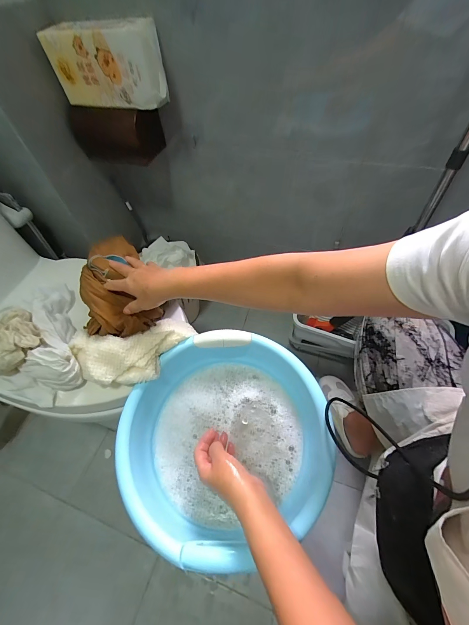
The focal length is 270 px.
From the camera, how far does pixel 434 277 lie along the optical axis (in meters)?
0.22

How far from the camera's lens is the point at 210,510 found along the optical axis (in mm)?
452

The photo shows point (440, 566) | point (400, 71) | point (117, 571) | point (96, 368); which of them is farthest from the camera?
point (400, 71)

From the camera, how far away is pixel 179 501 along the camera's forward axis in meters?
0.46

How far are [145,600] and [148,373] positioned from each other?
0.63 meters

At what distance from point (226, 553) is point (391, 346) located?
46.0cm

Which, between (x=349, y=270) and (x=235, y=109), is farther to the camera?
(x=235, y=109)

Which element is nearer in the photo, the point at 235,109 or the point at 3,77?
the point at 3,77

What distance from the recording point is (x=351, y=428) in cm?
79.1

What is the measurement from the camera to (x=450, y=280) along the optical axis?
214mm

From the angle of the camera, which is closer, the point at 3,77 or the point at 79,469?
the point at 3,77

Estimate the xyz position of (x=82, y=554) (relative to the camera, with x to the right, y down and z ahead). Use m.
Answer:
(-0.392, 0.622, 0.706)

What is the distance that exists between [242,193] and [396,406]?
77.6 cm

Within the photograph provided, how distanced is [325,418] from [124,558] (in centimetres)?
69.3

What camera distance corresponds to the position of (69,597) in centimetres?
65.8

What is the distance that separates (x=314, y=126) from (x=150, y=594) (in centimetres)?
165.2

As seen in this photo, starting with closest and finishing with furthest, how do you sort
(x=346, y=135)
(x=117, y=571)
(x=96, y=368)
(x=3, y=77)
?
1. (x=96, y=368)
2. (x=3, y=77)
3. (x=117, y=571)
4. (x=346, y=135)

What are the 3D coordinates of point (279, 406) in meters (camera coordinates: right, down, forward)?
(0.089, 0.184, 0.536)

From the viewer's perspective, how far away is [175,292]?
0.42m

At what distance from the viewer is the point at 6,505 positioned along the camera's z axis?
777 millimetres

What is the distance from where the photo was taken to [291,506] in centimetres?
44.2

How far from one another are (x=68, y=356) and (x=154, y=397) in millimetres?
174

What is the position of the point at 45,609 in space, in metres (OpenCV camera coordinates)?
(-0.441, 0.691, 0.643)
